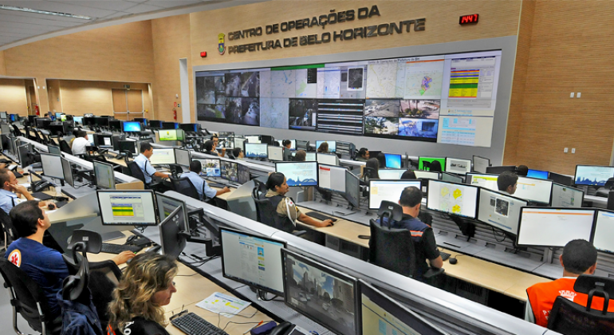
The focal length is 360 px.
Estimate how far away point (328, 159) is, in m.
6.207
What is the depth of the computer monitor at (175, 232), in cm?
266.4
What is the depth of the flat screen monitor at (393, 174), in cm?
467.6
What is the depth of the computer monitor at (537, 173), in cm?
574.2
